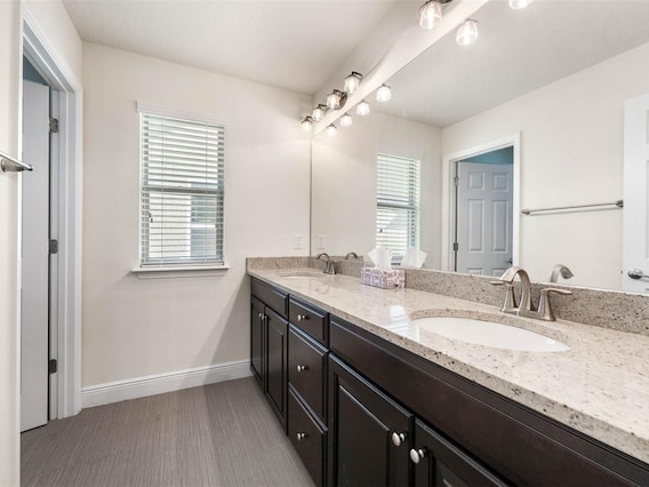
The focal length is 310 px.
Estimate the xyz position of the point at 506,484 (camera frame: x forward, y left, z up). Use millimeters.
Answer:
(573, -341, -450)

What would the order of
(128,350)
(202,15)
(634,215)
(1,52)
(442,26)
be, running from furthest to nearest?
(128,350) > (202,15) > (442,26) > (1,52) > (634,215)

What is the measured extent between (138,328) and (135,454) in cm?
87

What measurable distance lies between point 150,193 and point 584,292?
8.35 feet

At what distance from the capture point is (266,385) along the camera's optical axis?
2.05 metres

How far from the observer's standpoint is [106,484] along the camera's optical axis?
144cm

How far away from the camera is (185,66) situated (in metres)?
2.37

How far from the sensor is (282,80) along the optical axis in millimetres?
2586

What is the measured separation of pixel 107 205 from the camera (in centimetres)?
214

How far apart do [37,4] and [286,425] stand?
7.84 ft

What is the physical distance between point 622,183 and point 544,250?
11.6 inches

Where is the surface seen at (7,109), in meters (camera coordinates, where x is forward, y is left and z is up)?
(1.14, 1.18, 0.50)

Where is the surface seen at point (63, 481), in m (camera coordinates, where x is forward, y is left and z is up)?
(1.44, 1.23, -1.12)

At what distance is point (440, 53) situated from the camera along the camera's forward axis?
1482 mm

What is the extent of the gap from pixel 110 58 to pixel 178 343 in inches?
83.3

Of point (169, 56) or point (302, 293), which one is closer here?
point (302, 293)

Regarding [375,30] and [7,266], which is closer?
[7,266]

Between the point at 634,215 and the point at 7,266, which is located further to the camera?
the point at 7,266

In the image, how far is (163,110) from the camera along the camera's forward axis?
2.29 metres

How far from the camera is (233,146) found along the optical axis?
2.52 metres

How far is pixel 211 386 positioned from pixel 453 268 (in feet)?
6.66

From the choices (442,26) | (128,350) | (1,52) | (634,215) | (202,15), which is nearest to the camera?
(634,215)

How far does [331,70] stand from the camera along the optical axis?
243cm
